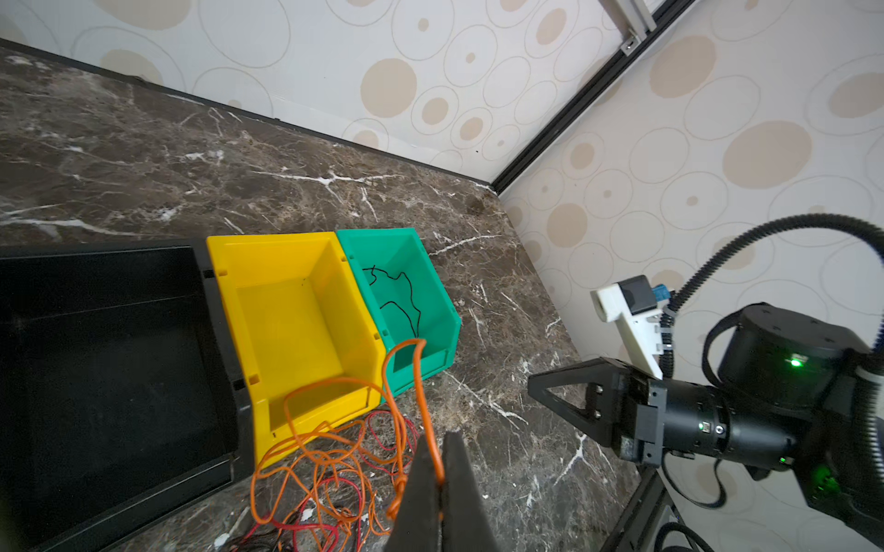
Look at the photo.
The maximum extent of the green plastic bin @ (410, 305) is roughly 189 mm.
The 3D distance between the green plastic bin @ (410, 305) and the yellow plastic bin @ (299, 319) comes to 149 mm.
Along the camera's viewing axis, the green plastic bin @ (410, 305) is 444 mm out.
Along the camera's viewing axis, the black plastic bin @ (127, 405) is 240 mm out.
